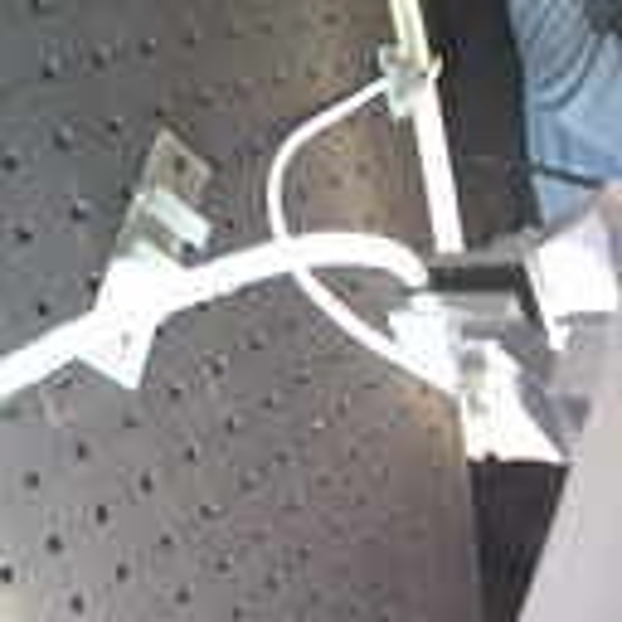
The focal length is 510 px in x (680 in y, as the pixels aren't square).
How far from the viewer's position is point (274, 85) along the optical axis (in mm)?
271

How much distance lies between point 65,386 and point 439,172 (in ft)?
0.94

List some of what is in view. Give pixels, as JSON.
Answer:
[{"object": "cable", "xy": [196, 279]}, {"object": "bracket", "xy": [153, 245]}]

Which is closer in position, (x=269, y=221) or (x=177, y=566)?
(x=177, y=566)

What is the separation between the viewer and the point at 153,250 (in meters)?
0.20

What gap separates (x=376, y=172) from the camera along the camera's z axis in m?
0.32

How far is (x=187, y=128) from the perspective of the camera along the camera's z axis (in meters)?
0.24

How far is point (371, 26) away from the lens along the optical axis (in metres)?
0.32

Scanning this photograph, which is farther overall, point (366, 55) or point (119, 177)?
point (366, 55)

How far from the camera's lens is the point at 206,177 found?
0.801 ft

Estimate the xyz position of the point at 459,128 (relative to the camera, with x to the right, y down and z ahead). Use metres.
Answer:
(0.224, -0.200, 0.710)

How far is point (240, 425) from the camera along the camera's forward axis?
258 millimetres

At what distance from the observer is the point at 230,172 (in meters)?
0.25

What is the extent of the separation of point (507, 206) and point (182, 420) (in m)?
0.63

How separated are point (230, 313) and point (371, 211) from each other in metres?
0.11

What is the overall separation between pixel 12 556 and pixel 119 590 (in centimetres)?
5.2

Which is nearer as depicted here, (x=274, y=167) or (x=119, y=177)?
(x=119, y=177)

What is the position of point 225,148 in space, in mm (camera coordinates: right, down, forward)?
(-41, -62, 252)
